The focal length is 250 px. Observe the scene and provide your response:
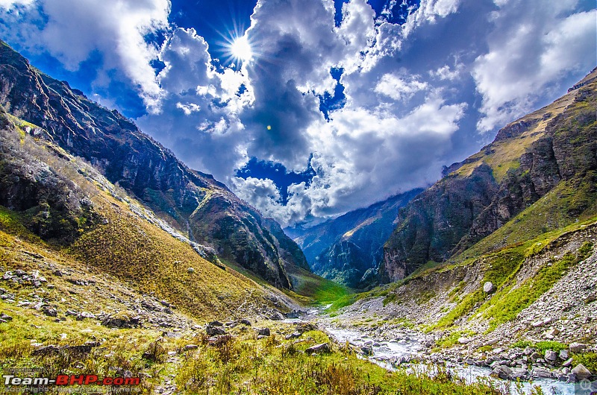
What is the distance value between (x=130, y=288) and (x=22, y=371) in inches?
1355

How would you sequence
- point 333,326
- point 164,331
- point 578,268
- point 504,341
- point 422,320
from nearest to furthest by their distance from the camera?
point 504,341 < point 578,268 < point 164,331 < point 422,320 < point 333,326

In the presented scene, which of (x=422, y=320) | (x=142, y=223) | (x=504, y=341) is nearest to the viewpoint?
(x=504, y=341)

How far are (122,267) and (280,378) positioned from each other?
43083 millimetres

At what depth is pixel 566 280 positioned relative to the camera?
2138 cm

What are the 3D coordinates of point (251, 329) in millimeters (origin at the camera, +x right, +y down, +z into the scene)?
(-6461, 18245, 34125)

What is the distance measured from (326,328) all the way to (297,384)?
4142 cm

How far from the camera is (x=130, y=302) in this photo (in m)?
34.0

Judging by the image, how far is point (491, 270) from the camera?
118 feet

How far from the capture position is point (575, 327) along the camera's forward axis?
15.8 meters

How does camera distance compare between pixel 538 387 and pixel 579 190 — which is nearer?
pixel 538 387

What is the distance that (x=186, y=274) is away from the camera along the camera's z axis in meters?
53.6

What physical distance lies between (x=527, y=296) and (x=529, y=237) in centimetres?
7079

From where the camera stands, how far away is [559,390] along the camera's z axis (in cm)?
1154

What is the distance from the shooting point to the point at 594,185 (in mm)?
74812

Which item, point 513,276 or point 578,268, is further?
point 513,276

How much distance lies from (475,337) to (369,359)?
1094cm

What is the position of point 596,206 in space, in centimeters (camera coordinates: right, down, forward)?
(8206, 257, 6781)

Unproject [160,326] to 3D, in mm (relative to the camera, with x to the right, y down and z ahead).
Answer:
(-17054, 15945, 30516)

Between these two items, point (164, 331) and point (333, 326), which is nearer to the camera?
point (164, 331)

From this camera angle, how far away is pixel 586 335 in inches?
580

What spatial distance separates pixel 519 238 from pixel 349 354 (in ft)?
293

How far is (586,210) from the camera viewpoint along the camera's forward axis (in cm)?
6931
